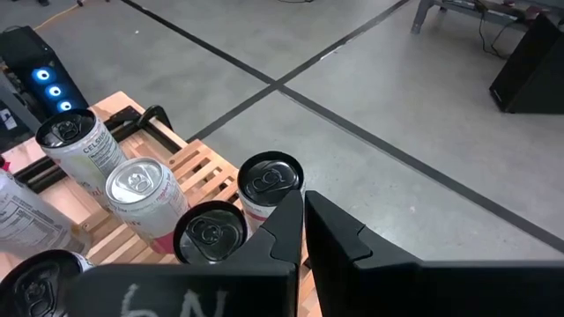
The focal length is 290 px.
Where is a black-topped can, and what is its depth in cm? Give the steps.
Position in the image: (270, 172)
Edges: (242, 202), (296, 160)
Size in pixels = √((296 - 242)² + (202 - 160)²) = 68 px
Actual size ≈ 5.7 cm
Distance from the camera = focal length × actual size / size in pixels = 290 × 5.7 / 68 = 24.3 cm
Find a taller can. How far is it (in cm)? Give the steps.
Position in the image: (75, 139)
Edges: (68, 175), (110, 133)
Size in pixels = √((110 - 68)² + (175 - 133)²) = 59 px
Actual size ≈ 5.7 cm
Distance from the camera = focal length × actual size / size in pixels = 290 × 5.7 / 59 = 28.0 cm
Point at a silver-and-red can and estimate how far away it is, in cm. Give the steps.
Position in the image: (147, 198)
Edges: (130, 225), (175, 178)
Size in pixels = √((175 - 130)² + (225 - 178)²) = 65 px
Actual size ≈ 6.1 cm
Distance from the camera = focal length × actual size / size in pixels = 290 × 6.1 / 65 = 27.2 cm
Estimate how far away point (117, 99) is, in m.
0.796
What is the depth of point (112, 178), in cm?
27.8
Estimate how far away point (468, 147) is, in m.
1.738
